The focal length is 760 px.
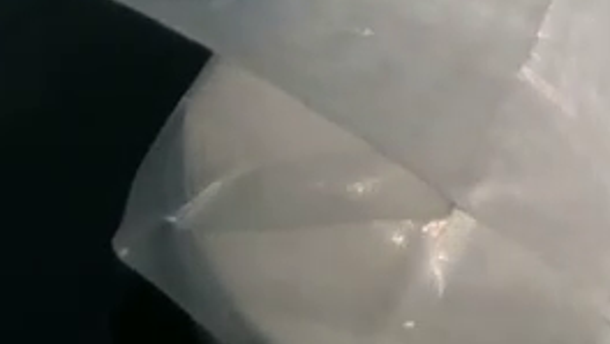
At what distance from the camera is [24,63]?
363 mm

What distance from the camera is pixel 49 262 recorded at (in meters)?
0.291

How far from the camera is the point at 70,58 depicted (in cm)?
36.0

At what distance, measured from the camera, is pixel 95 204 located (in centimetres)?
30.6
